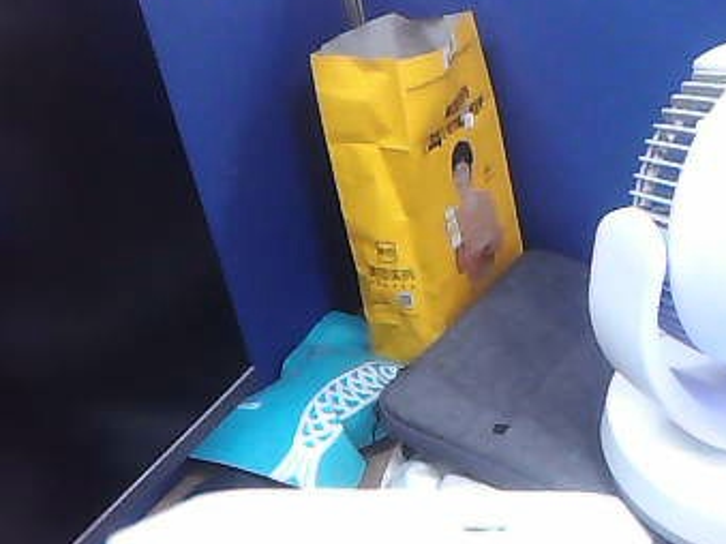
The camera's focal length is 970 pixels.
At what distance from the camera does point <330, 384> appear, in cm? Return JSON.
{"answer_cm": 82.9}

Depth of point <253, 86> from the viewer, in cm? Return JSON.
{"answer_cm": 83.8}

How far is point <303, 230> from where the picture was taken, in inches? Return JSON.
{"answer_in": 36.2}

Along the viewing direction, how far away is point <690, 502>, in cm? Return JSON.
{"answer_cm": 59.9}

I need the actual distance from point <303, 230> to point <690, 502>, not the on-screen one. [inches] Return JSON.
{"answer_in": 17.9}

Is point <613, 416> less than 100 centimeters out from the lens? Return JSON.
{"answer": true}

